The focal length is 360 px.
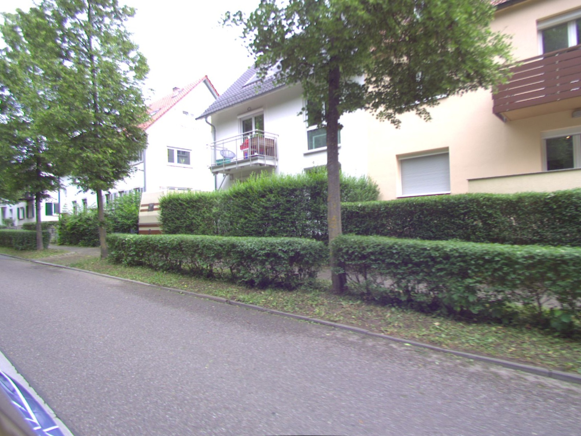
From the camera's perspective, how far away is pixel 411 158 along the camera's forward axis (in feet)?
38.6

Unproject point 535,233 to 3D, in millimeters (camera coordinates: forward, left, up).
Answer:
(6779, -4735, -298)

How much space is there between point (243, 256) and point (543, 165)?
8.06 metres

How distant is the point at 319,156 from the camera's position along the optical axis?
1409cm

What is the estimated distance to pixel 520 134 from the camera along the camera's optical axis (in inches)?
371

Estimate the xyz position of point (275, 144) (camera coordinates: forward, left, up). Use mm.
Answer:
(15624, 635, 3061)

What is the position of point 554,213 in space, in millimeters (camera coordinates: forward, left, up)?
(6496, -4897, 84)

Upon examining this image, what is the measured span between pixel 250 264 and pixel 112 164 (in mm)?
7644

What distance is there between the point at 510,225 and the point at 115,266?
11.0 m

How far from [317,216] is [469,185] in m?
4.11

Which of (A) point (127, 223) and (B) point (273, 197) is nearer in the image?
(B) point (273, 197)

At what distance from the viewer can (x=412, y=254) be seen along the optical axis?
4931 millimetres

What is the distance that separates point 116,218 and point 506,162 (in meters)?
18.0

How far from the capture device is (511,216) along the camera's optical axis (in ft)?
24.1

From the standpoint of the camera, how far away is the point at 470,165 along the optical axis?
1029 cm

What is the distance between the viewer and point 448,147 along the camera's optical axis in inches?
426

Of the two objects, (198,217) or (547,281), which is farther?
(198,217)

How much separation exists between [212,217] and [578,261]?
466 inches

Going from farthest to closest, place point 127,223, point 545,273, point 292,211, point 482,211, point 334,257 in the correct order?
1. point 127,223
2. point 292,211
3. point 482,211
4. point 334,257
5. point 545,273

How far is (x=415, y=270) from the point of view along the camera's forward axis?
5056 mm

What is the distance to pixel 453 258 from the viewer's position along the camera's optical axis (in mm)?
4610

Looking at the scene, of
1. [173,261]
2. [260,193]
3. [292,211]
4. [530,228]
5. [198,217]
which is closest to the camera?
[530,228]
